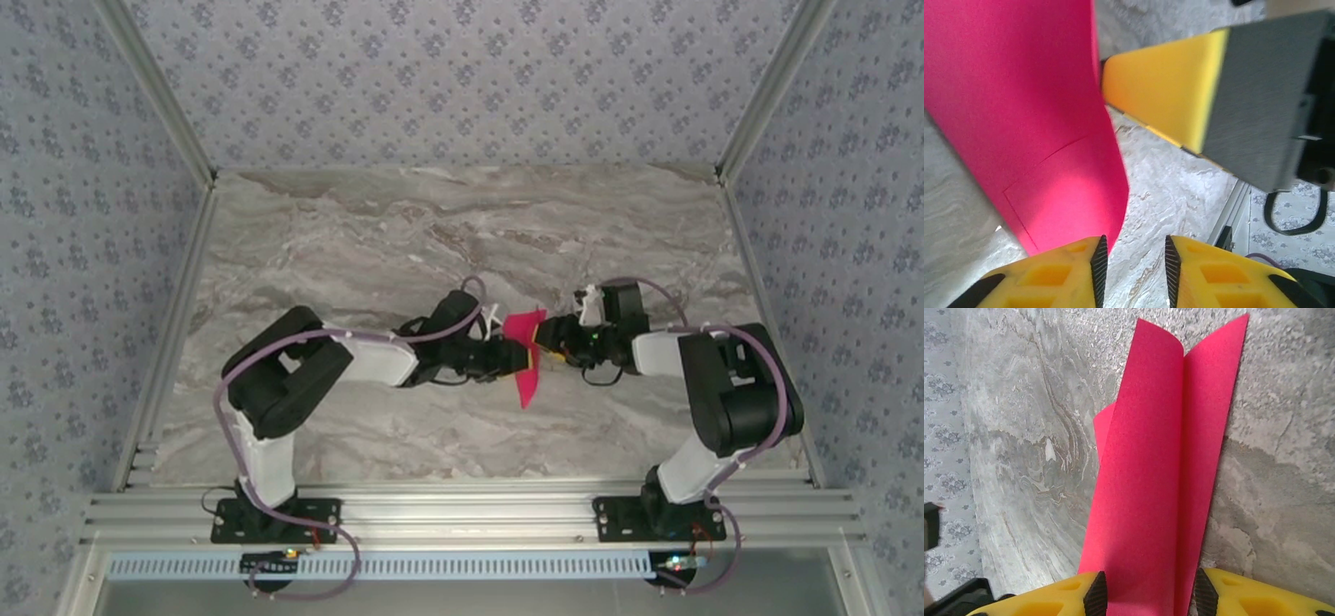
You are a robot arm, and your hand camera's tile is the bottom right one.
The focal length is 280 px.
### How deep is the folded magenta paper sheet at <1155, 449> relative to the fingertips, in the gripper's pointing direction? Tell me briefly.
1.6 centimeters from the fingertips.

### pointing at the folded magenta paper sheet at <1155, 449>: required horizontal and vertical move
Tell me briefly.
I'd say 0.1 centimeters to the right and 4.2 centimeters up.

